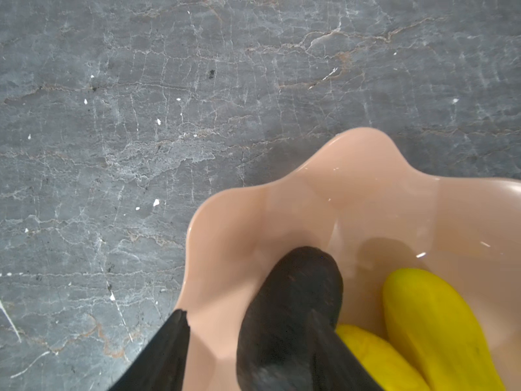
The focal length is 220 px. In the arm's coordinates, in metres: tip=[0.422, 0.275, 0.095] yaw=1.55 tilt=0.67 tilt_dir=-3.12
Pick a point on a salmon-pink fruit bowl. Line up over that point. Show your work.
Salmon-pink fruit bowl: at (353, 162)
Going straight down, the gripper lands at: (250, 291)
Offset right in the image ≈ 0.062 m
Offset up in the image ≈ 0.074 m
Image right, in the arm's axes = (cos(yaw), sin(yaw)) = (cos(1.55), sin(1.55)) = (0.021, 1.000)
Image up, in the arm's axes = (-sin(yaw), cos(yaw)) = (-1.000, 0.021)
Move = offset right × image right + offset up × image up = 0.062 × (0.021, 1.000) + 0.074 × (-1.000, 0.021) = (-0.073, 0.064) m
Goal = tip + move = (0.422, 0.275) + (-0.073, 0.064) = (0.349, 0.339) m
Distance to move = √((-0.073)² + 0.064²) = 0.097 m
Lined up to begin with (within 0.02 m)? 0.097 ≥ 0.02, so no
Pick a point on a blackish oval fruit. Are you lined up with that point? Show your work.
Blackish oval fruit: at (300, 287)
Going straight down, the gripper lands at: (250, 291)
Offset right in the image ≈ 0.029 m
Offset up in the image ≈ 0.007 m
Image right, in the arm's axes = (cos(yaw), sin(yaw)) = (cos(1.55), sin(1.55)) = (0.021, 1.000)
Image up, in the arm's axes = (-sin(yaw), cos(yaw)) = (-1.000, 0.021)
Move = offset right × image right + offset up × image up = 0.029 × (0.021, 1.000) + 0.007 × (-1.000, 0.021) = (-0.006, 0.029) m
Goal = tip + move = (0.422, 0.275) + (-0.006, 0.029) = (0.416, 0.304) m
Distance to move = √((-0.006)² + 0.029²) = 0.030 m
Lined up (within 0.02 m)? 0.030 ≥ 0.02, so no
